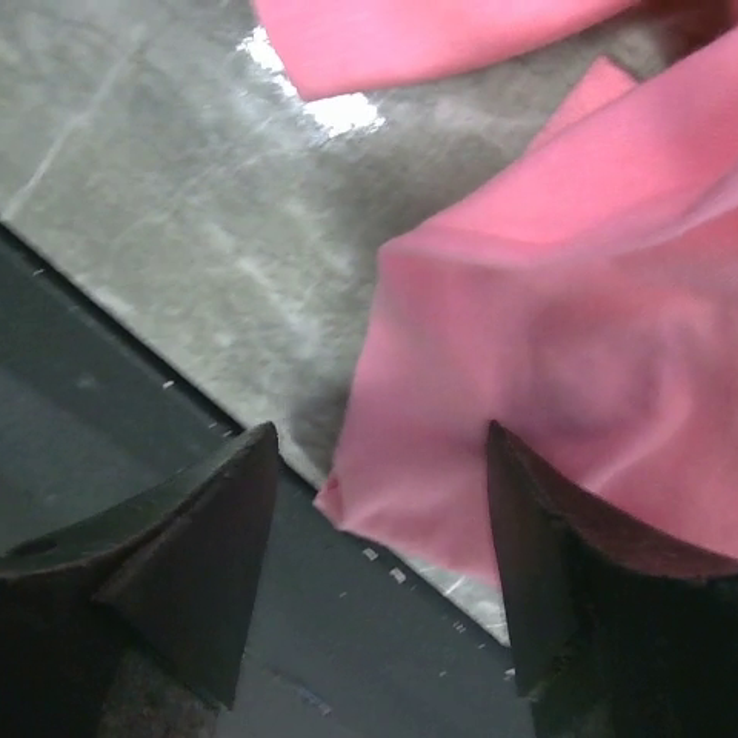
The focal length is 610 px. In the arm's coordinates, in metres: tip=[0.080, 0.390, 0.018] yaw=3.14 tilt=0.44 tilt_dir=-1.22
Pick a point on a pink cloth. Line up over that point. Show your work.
Pink cloth: pixel (654, 299)
Where the gripper would land: (379, 441)
Offset right in the image ≈ 0.054 m
Offset up in the image ≈ 0.046 m
Image right, in the arm's axes = (cos(yaw), sin(yaw)) = (cos(3.14), sin(3.14)) = (-1.000, 0.002)
Image up, in the arm's axes = (-sin(yaw), cos(yaw)) = (-0.002, -1.000)
Move = offset right × image right + offset up × image up = 0.054 × (-1.000, 0.002) + 0.046 × (-0.002, -1.000) = (-0.054, -0.046) m
Target = tip + move = (0.080, 0.390) + (-0.054, -0.046) = (0.026, 0.344) m
Length of the move = √((-0.054)² + (-0.046)²) = 0.071 m
Lined up to begin with (within 0.02 m)? 0.071 ≥ 0.02, so no
